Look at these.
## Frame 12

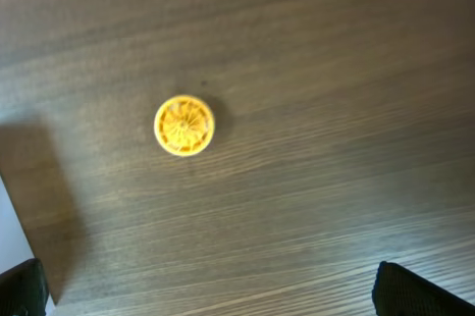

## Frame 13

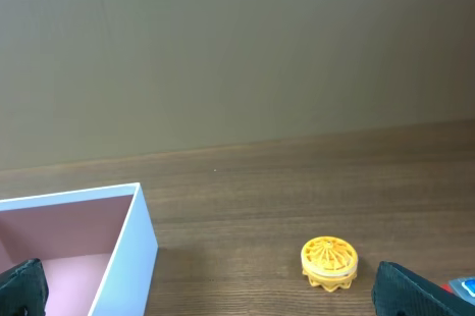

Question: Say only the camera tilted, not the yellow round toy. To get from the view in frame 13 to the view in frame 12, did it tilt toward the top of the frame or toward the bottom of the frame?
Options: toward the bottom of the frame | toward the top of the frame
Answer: toward the bottom of the frame

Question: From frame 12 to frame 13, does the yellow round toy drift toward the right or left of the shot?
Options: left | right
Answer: right

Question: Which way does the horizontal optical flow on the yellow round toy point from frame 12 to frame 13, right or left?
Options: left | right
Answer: right

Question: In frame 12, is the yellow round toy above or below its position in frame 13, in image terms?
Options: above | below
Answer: above

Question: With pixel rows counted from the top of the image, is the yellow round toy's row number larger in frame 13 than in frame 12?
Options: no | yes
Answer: yes

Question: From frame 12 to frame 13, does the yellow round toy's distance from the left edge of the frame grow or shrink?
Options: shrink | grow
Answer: grow

